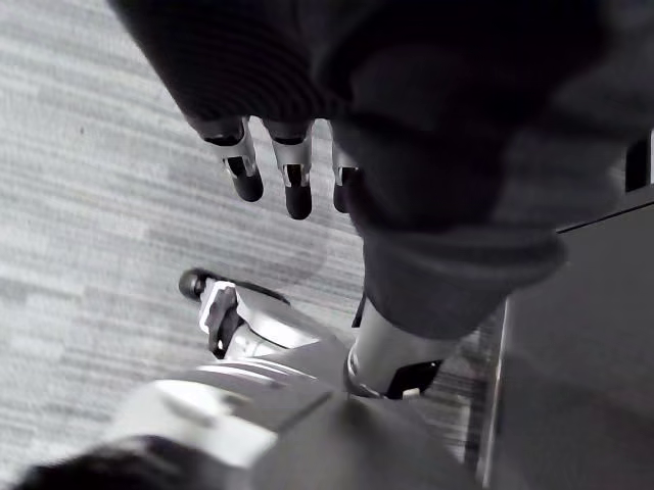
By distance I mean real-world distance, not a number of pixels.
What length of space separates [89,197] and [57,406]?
13.83 inches

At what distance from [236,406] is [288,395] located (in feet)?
0.071

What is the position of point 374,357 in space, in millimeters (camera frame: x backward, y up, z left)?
(-109, -36, -14)

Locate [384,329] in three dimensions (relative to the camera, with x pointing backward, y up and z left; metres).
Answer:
(-0.094, -0.023, -0.015)

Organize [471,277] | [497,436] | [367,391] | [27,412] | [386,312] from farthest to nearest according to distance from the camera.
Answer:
[27,412], [497,436], [367,391], [386,312], [471,277]

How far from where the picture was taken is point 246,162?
164mm

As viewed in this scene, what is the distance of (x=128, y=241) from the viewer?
52.9cm

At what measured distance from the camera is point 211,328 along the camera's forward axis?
47.0 centimetres

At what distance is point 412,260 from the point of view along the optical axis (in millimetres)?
71

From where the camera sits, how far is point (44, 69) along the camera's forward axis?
52.2cm

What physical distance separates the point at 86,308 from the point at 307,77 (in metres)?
0.625

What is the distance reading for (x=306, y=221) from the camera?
581 millimetres

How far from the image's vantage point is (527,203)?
55 millimetres

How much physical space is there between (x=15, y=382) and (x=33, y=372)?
30 mm

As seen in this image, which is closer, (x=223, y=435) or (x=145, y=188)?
(x=223, y=435)

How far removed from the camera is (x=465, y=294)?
7.0cm

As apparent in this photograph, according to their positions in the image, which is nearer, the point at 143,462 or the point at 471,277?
the point at 471,277

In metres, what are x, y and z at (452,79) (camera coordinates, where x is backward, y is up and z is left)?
(-0.048, 0.027, -0.018)

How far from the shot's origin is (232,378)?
126 mm

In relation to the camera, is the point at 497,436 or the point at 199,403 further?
the point at 497,436

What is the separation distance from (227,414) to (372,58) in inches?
4.17

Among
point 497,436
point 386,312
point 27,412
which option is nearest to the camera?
point 386,312

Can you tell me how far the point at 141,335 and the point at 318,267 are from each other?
32.3cm
